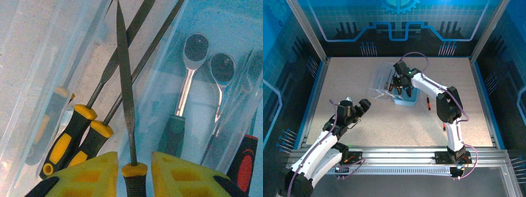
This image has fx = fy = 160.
[INFO] fingertip-to-packed screwdrivers located at [74, 135] lateral offset (metres): left: 0.04
[INFO] the file located at [125, 82] separation from fingertips (metres): 0.05
[INFO] sensor-to-packed screwdrivers located at [74, 135] distance (metres): 0.11
